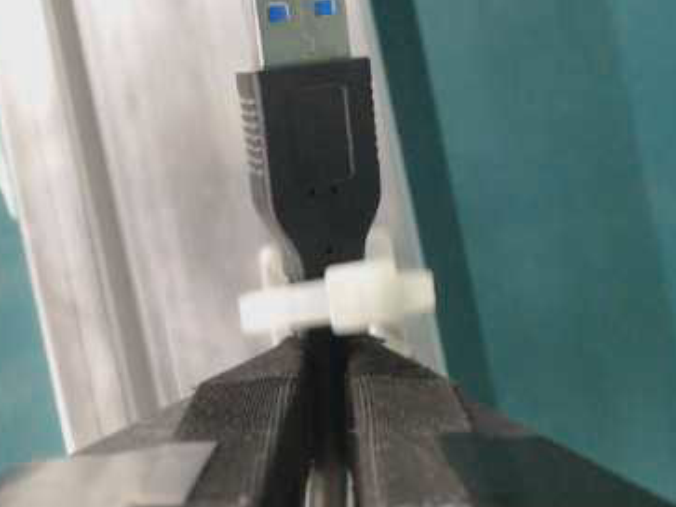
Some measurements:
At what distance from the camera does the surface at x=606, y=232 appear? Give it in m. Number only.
0.212

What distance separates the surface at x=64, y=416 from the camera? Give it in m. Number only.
0.184

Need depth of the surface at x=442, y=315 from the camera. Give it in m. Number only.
0.211

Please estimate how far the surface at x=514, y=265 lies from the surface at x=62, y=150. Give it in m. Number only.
0.079

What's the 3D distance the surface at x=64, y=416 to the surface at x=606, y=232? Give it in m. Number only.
0.097

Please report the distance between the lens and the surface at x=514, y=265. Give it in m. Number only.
0.212

